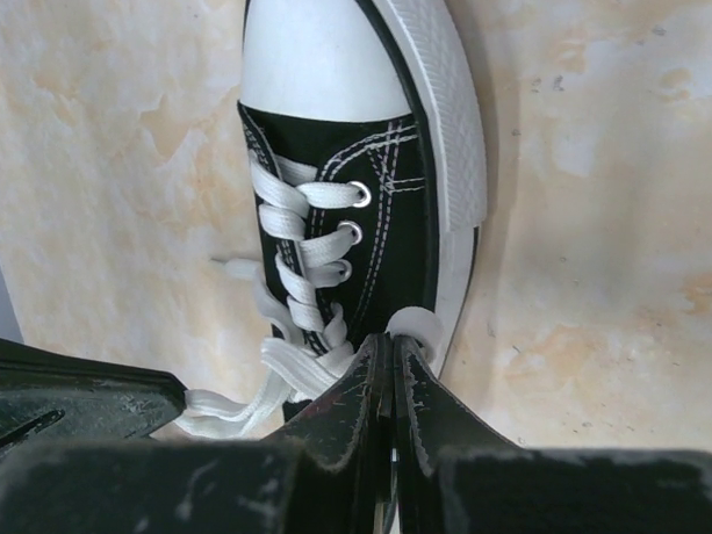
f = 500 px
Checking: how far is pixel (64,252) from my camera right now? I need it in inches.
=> Around 16.3 in.
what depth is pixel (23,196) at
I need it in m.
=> Estimated at 0.433 m.
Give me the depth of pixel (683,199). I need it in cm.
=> That's 13.1 cm.
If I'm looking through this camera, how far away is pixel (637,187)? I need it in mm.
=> Pixel (637,187) sits about 138 mm away.
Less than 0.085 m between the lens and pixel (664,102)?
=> No
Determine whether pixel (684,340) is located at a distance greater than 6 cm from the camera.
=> Yes
